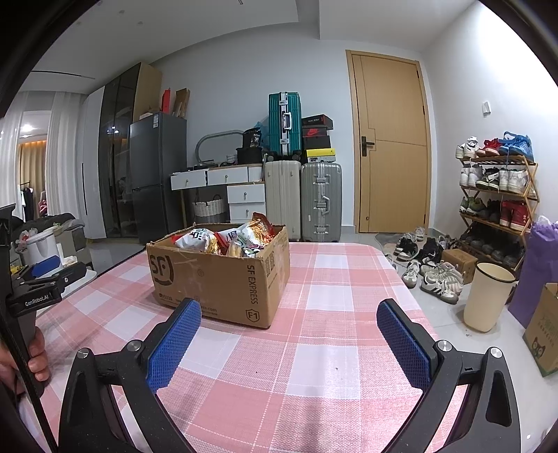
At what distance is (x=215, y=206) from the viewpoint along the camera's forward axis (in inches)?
90.20

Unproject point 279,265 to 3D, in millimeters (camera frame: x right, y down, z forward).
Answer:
(-15, 41, 353)

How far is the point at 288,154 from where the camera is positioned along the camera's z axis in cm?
207.4

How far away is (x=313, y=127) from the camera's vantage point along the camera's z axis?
2.073 metres

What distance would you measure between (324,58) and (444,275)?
2820 mm

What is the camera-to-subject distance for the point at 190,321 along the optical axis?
94 millimetres

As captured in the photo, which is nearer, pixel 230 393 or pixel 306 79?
pixel 230 393

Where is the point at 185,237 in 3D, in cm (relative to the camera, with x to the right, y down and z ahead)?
(-19.3, -0.5, 36.8)

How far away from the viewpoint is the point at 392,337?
0.085 m

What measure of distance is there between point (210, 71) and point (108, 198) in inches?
92.28

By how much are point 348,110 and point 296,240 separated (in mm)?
1740

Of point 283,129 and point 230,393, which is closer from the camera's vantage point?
point 230,393

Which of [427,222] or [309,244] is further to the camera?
[427,222]

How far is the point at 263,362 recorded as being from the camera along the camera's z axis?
0.234m

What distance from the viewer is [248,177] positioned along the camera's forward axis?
7.042 feet

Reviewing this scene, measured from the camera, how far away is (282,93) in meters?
1.864

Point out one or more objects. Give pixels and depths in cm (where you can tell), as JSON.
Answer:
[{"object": "cream bin", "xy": [486, 296]}, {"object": "fridge", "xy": [156, 175], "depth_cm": 207.1}, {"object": "purple bag", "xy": [536, 264]}, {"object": "shoe rack", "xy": [498, 198]}, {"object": "brown SF cardboard box", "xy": [224, 274], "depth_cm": 28.2}]

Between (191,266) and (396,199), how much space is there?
2709mm
